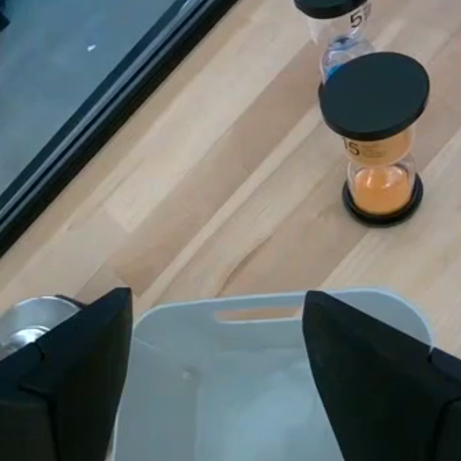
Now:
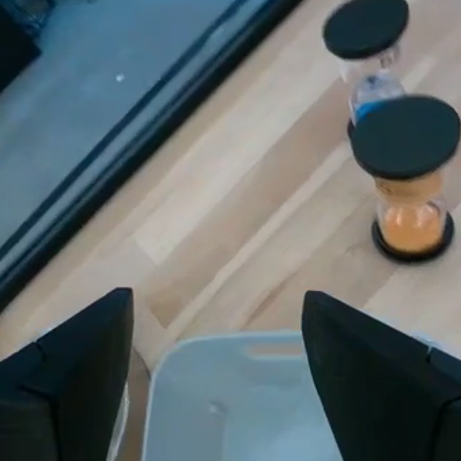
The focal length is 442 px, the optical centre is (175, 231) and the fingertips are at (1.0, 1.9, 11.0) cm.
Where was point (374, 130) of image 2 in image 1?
[344, 89]
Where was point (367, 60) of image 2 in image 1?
[338, 18]
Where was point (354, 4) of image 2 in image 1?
out of view
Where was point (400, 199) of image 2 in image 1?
[370, 160]
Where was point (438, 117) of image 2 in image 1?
[407, 74]
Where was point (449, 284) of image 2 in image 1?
[417, 245]
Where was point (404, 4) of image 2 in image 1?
out of view
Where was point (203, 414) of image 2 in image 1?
[175, 379]
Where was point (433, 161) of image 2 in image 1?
[402, 120]
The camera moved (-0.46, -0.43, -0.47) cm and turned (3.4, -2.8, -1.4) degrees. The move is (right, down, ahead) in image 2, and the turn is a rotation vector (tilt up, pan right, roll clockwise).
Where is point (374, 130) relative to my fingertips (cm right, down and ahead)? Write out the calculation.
Same point in image 1: (344, 89)
Lens distortion: small
Corrected for the turn = (344, 89) rotated by (-3.4, 2.8, 1.4) degrees = (369, 119)
Shift in y = 119 − 130 = -11 px
Pixels from centre = 119 − 231 = -112 px
Depth = (focal length × move down − pixels from centre × move ahead) / shift = (442 × (-0.43) − (-112) × (-0.47)) / (-11) = (-190.06 − 52.64) / (-11) = -242.7 / (-11) = 22.1 cm
Right of the camera = (x − centre x) × depth / focal length = (374 − 175) × 22.1 / 442 = 10.0 cm
Down from the camera = (y − centre y) × depth / focal length = (130 − 231) × 22.1 / 442 = -5.1 cm
From the fingertips = (right, down, depth) − fingertips = (10.0, -5.1, 22.1) − (1.0, 1.9, 11.0) = (9.0, -7.0, 11.1) cm
If I closed now, would that point be between the fingertips? no
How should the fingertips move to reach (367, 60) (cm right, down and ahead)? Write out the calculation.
Same point in image 1: (338, 18)
Lens distortion: small, but the shift is too small to rely on once the turn is undone
Depth ≈ 24.8 cm
Right of the camera ≈ 10.9 cm
Down from the camera ≈ -9.7 cm
From the fingertips = (right, down, depth) − fingertips = (10.9, -9.7, 24.8) − (1.0, 1.9, 11.0) = (9.9, -11.6, 13.8) cm
If I closed now, would that point be between the fingertips? no
